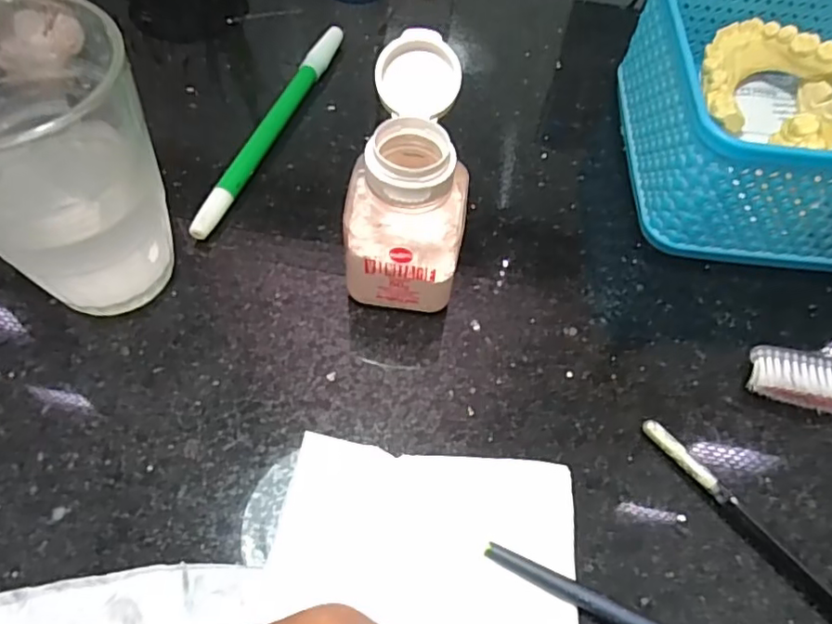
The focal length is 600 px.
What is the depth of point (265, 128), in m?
0.277
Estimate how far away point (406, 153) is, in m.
0.202
